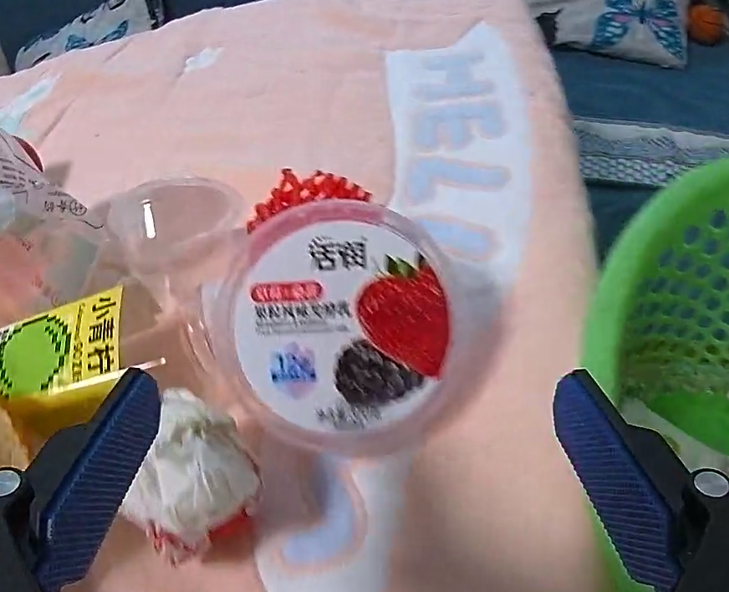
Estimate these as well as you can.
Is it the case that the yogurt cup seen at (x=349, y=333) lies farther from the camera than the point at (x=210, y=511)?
yes
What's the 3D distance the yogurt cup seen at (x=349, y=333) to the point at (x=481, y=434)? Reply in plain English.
Estimated: 2.5 inches.
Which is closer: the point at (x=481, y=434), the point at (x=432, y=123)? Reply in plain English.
The point at (x=481, y=434) sits closer.
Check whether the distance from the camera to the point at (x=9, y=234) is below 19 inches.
yes
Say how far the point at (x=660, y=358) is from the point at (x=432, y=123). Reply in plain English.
About 8.8 inches, straight-line.
